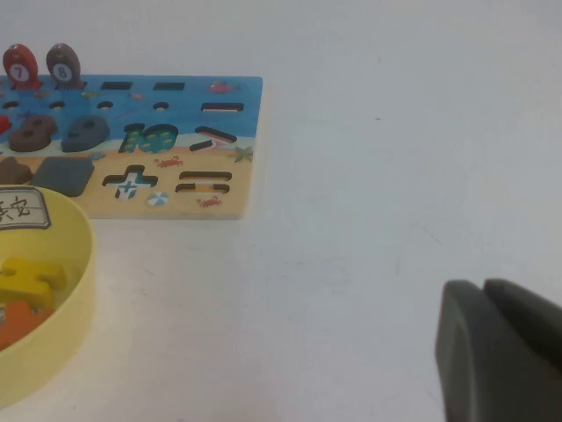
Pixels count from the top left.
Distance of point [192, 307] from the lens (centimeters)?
About 28.0 cm
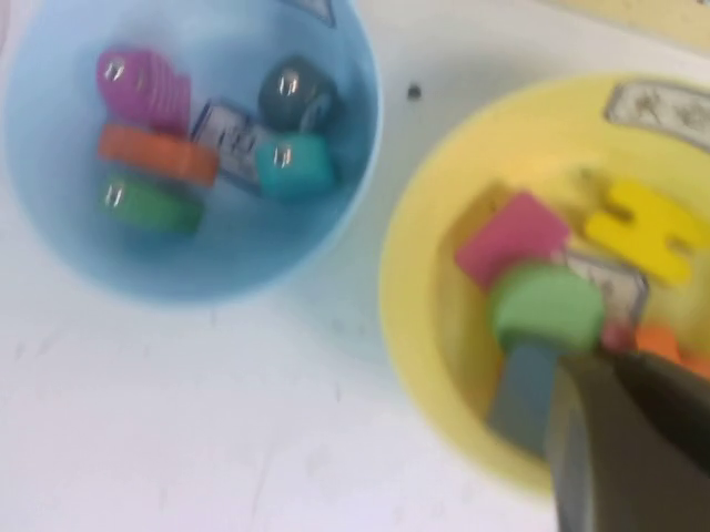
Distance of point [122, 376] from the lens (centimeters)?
About 25.2 cm
